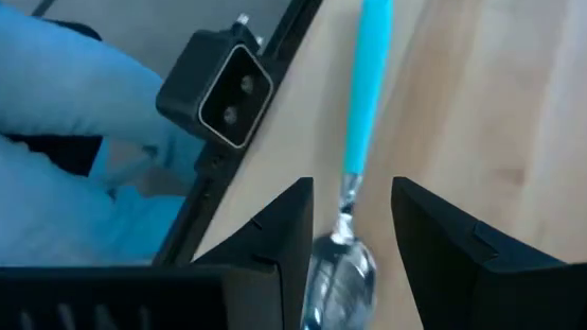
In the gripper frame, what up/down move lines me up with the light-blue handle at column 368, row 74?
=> 0.8 in up
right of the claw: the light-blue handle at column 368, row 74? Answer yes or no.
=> Yes
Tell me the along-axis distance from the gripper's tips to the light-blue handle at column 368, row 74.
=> 3.8 in
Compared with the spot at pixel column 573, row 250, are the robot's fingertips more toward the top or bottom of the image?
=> Top
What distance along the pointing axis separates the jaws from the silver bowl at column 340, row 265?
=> 1.2 in
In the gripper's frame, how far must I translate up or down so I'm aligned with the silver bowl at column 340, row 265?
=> 2.1 in down
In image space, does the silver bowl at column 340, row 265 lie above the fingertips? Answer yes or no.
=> No
